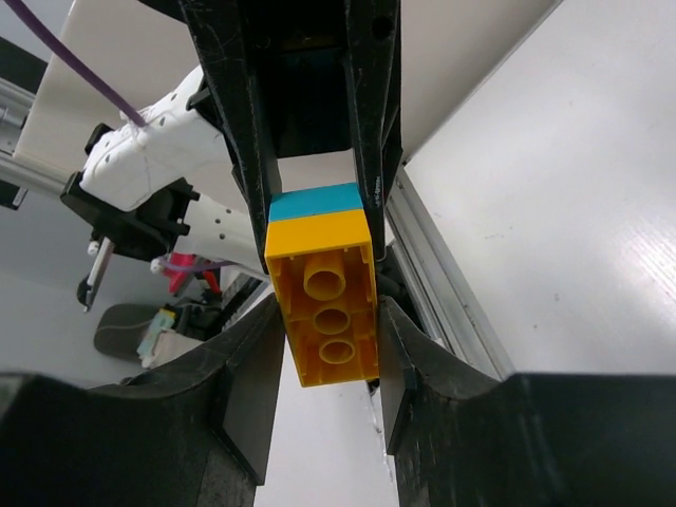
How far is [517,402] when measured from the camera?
0.110 ft

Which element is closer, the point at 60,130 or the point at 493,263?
the point at 493,263

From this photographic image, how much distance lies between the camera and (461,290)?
1.864ft

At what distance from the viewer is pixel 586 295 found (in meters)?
0.437

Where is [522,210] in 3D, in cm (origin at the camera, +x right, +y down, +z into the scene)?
(22.8, -5.2, 53.9)

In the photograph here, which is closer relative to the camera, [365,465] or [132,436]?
[132,436]

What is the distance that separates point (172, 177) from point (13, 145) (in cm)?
65.7

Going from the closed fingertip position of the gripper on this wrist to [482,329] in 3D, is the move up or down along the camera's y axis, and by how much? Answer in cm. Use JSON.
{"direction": "down", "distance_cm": 8.0}

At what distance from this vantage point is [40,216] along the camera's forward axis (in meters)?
2.624

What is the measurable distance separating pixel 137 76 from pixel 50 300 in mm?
2714

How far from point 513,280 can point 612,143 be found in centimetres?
19.6

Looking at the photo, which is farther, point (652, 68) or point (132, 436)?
point (652, 68)

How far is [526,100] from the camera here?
0.610 metres

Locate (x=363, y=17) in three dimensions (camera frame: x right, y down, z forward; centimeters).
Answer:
(0.6, -8.3, 14.7)

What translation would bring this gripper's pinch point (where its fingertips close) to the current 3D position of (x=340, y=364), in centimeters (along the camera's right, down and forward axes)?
(0.3, 2.4, 0.7)

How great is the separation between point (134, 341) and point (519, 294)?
3.053m

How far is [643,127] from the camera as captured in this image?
1.507 ft

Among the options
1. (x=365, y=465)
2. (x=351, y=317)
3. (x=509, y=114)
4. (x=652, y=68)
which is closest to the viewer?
(x=351, y=317)

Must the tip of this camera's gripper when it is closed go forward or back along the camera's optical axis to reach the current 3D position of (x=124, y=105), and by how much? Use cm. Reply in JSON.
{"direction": "forward", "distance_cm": 18.3}

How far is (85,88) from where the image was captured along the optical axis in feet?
2.123

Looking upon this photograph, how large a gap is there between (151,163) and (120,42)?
1.204ft

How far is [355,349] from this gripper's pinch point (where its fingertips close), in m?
0.019

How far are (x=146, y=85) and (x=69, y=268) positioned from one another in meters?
2.656

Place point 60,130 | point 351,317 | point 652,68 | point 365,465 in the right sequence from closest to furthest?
point 351,317
point 652,68
point 365,465
point 60,130

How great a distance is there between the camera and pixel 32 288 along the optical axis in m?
2.671

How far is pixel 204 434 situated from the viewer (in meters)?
0.066

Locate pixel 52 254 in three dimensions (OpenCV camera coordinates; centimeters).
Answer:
(-194.9, 2.4, 270.8)
